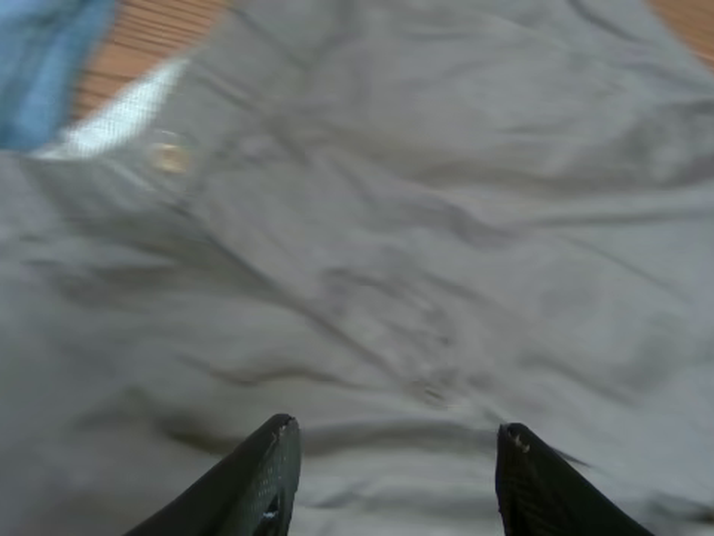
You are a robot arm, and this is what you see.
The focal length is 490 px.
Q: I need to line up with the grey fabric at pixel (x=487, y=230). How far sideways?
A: Right: 54 mm.
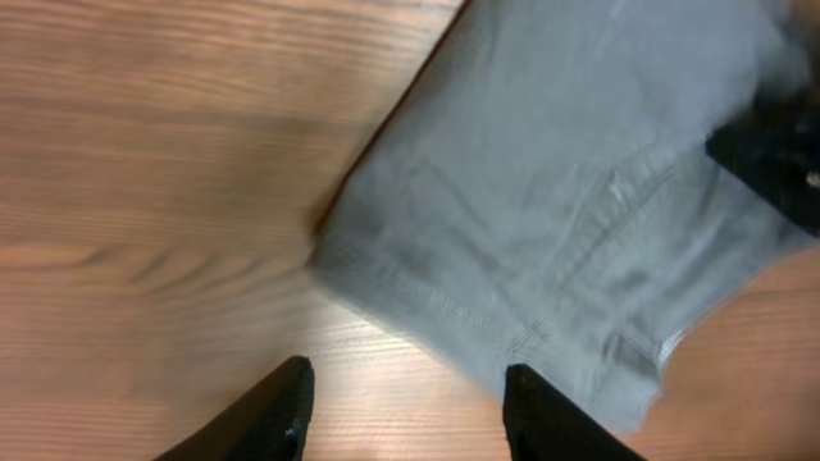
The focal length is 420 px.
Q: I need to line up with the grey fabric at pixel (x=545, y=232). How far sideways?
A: Right: 91 mm.
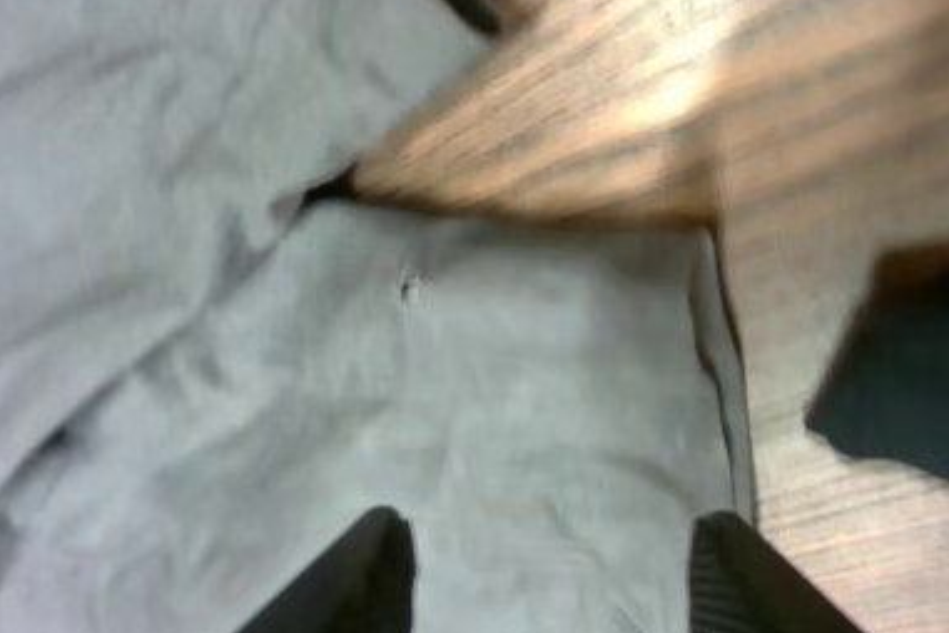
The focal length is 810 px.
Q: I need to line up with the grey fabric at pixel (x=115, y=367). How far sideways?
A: Left: 123 mm.
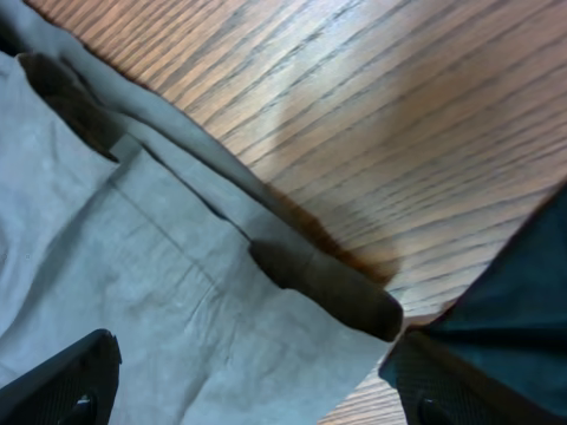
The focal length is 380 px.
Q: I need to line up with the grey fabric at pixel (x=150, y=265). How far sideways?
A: Left: 62 mm.
